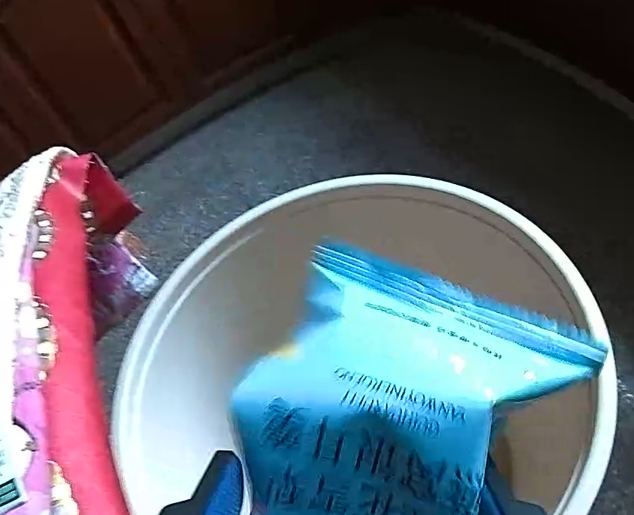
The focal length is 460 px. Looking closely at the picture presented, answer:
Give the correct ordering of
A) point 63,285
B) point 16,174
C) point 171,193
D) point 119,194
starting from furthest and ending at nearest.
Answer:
point 171,193
point 119,194
point 16,174
point 63,285

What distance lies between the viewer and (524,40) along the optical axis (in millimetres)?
1068

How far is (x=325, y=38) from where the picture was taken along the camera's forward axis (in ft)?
4.424

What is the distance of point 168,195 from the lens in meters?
1.206

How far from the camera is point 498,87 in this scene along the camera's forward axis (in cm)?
105.9

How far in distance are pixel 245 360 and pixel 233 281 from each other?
71 mm

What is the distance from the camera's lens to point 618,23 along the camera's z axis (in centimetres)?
73.1

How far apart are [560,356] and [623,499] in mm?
580

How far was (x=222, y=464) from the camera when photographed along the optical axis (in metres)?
0.101

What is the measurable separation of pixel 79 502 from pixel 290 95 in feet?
4.272

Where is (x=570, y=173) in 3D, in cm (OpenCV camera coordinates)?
(50.0, -19.0, 82.8)

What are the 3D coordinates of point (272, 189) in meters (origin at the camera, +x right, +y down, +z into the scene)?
(-0.104, -0.158, 1.067)

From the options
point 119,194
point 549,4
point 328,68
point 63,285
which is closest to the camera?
point 63,285

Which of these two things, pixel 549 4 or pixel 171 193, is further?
pixel 171 193

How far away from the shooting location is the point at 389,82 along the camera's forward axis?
120.5 cm

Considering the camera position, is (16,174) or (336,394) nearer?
(336,394)

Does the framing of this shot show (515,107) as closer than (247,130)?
Yes

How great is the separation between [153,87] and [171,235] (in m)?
0.472

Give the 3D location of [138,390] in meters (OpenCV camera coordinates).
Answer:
(-0.107, 0.075, 0.252)

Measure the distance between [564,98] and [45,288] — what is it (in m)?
1.124

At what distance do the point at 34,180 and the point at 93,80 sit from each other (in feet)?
3.315

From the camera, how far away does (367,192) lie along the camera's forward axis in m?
0.294

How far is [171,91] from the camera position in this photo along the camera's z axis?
1.252 metres
